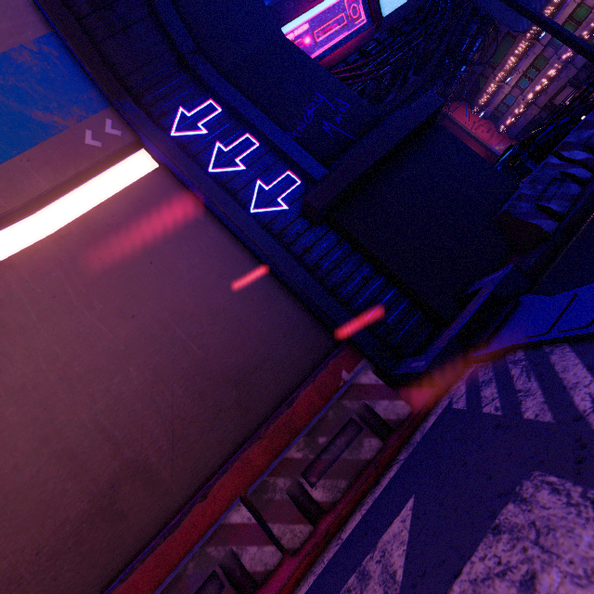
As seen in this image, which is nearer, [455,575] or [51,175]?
[455,575]

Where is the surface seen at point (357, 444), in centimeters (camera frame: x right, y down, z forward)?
(85, 206, 415)

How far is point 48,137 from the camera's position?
22.2ft

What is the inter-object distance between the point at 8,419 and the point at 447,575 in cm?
708

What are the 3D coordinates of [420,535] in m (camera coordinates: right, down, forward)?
(1.09, 2.09, 2.60)

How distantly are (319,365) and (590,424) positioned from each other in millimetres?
4625

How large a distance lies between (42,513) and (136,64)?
9488 mm

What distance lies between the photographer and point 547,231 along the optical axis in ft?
17.4

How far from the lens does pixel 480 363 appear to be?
4.17 meters

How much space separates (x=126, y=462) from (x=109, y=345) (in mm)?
2258

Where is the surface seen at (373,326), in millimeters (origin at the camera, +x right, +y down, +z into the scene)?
(1597, 610, 6195)

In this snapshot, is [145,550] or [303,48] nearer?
[145,550]

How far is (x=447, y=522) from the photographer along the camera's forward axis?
2477 millimetres

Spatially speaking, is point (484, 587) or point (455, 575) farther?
point (455, 575)

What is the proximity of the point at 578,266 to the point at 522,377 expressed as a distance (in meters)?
2.15

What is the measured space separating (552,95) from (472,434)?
170 feet

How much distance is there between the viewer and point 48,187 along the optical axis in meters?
6.75

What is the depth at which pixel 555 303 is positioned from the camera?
12.0 ft

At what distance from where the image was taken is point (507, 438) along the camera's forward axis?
8.82ft

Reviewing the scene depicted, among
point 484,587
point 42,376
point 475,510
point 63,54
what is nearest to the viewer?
point 484,587

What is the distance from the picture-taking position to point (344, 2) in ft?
33.9

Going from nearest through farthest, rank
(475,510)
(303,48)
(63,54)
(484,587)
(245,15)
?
(484,587) < (475,510) < (63,54) < (245,15) < (303,48)

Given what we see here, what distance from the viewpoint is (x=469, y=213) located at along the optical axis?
668cm
